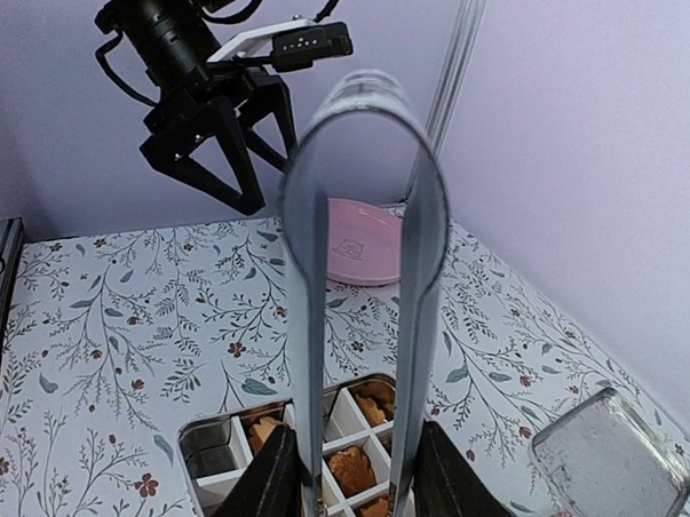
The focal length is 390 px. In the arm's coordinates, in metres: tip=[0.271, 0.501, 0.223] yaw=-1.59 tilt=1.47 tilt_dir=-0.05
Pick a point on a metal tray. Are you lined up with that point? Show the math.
Metal tray: at (605, 464)
Where the gripper would land if lowered straight down: (356, 438)
Error right in the picture ≈ 0.320 m
Error up in the picture ≈ 0.083 m, ignoring height (the point only appears below the landing spot because of the viewpoint)
Picture right, in the arm's axes = (cos(yaw), sin(yaw)) = (cos(-1.59), sin(-1.59)) = (-0.019, -1.000)
Picture up, in the arm's axes = (-sin(yaw), cos(yaw)) = (1.000, -0.019)
Move = error right * picture right + error up * picture up = 0.320 * (-0.019, -1.000) + 0.083 * (1.000, -0.019) = (0.077, -0.322) m
Goal = tip + move = (0.271, 0.501) + (0.077, -0.322) = (0.348, 0.179) m
Distance to move = sqrt(0.077^2 + (-0.322)^2) = 0.331 m
Lined up (within 0.02 m)? 0.331 >= 0.02, so no
